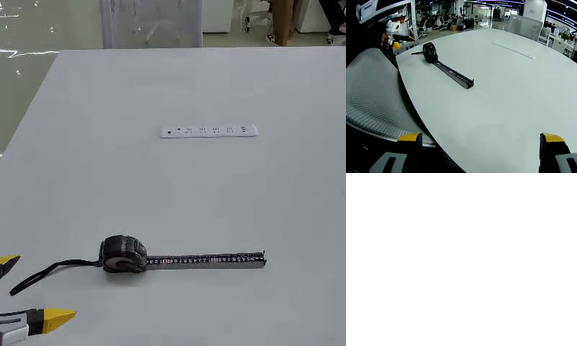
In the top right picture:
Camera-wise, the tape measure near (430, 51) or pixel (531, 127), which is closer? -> pixel (531, 127)
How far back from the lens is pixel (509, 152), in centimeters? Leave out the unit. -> 15.7
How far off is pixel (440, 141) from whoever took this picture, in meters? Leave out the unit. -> 0.194
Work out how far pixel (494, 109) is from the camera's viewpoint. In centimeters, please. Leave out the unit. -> 24.5
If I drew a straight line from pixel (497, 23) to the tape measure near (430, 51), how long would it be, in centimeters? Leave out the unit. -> 579.6
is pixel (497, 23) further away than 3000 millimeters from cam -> Yes
